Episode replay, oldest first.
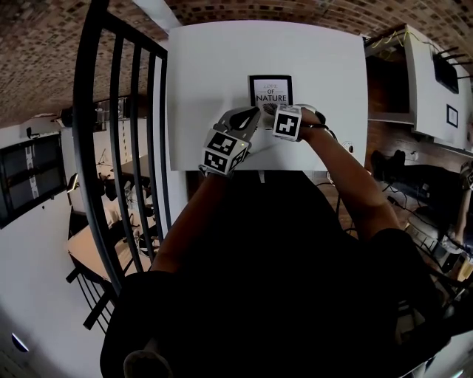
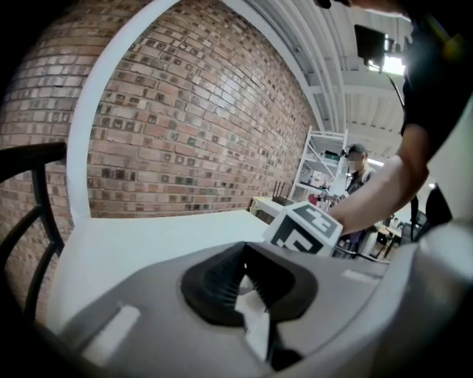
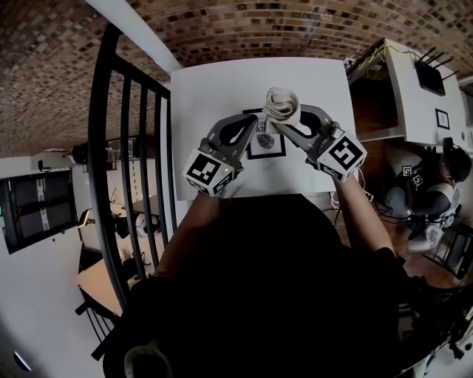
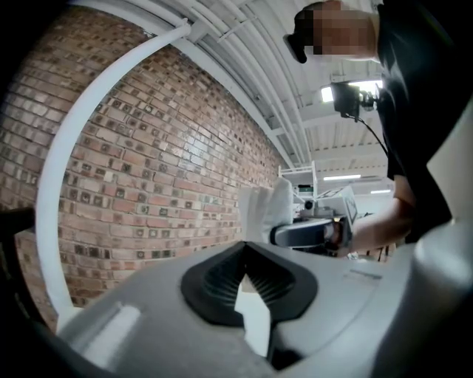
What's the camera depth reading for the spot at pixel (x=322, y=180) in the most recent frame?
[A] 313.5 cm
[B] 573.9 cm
[A] 313.5 cm
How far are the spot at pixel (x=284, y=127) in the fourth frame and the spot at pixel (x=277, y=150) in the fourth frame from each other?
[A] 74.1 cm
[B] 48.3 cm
[B] 48.3 cm
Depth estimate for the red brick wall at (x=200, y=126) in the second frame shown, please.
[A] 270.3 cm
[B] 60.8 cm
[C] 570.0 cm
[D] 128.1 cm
[B] 60.8 cm
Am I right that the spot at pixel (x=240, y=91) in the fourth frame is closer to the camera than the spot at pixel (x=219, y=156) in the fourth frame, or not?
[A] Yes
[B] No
[B] No
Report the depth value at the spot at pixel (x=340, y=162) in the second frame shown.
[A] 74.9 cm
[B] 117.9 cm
[B] 117.9 cm
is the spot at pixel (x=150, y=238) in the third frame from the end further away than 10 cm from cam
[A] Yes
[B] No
[A] Yes
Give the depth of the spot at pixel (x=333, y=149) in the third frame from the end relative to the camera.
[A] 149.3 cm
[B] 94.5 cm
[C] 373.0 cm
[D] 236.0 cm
[A] 149.3 cm
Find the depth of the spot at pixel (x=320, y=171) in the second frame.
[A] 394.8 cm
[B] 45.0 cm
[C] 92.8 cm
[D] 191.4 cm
[D] 191.4 cm
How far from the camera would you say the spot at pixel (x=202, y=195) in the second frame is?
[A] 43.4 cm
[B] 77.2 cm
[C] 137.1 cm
[B] 77.2 cm
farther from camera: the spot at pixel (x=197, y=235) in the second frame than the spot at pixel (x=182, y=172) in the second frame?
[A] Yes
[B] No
[B] No
